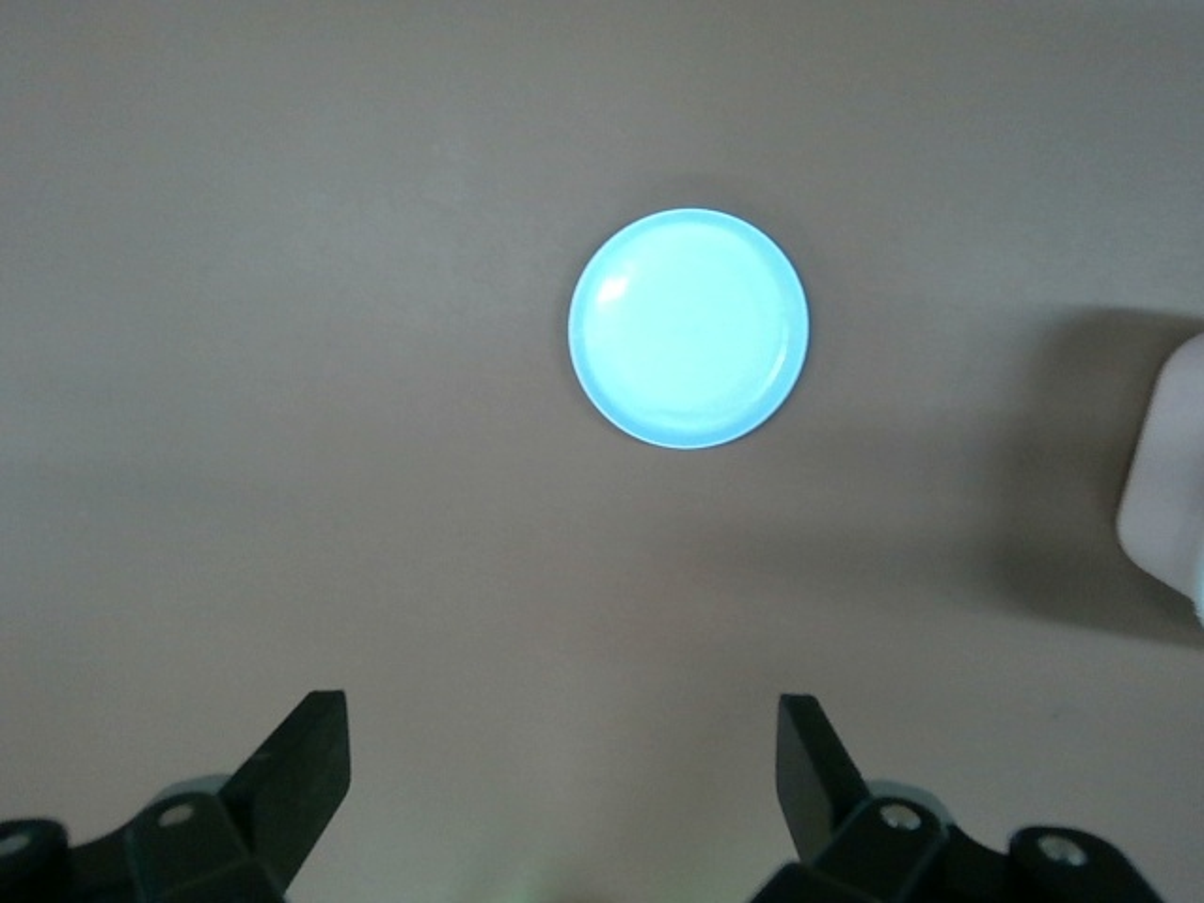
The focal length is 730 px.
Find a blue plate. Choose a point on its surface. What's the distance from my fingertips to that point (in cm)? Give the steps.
Where the fingertips would meet: at (562, 735), depth ≈ 16.4 cm
Blue plate: at (689, 330), depth ≈ 58.3 cm
Forward = object depth - fingertip depth = 58.3 - 16.4 = 41.9 cm
Right of the fingertips ≈ 7.5 cm
Down from the fingertips ≈ -16.6 cm
Distance = √(forward² + right² + down²) = √(41.9² + 7.5² + (-16.6)²) = 45.7 cm
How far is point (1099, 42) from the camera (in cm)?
52.9
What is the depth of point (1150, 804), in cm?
62.2
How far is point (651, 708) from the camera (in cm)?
64.8
